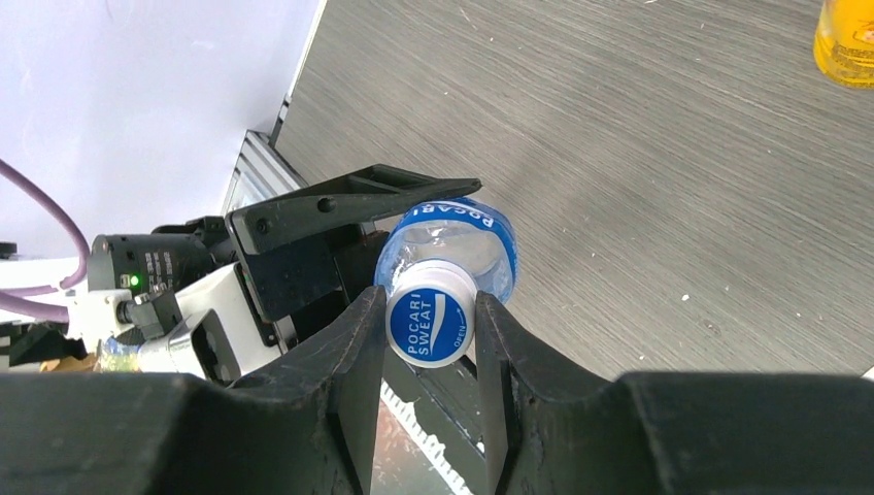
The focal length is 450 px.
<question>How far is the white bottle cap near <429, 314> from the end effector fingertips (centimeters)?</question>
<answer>1.4</answer>
